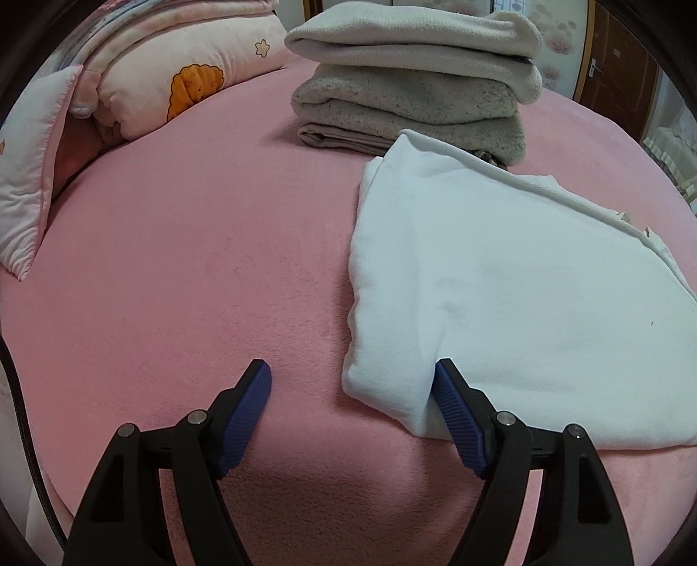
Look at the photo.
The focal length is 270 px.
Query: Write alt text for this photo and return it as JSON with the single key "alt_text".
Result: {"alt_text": "A two-fingered gripper reaches over a pink bed toward a folded white cloth item, with a stack of folded grey fabrics and printed bedding behind it."}
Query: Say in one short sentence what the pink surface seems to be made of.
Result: It seems to be made of a soft, plush fabric.
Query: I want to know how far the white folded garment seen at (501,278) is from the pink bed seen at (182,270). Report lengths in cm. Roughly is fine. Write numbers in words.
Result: nineteen centimetres
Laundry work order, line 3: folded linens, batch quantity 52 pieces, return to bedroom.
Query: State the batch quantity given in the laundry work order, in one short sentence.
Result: The batch quantity is 52 pieces.
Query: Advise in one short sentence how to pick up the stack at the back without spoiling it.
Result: Support the stack from underneath and keep it level so the folded layers don't slide apart.
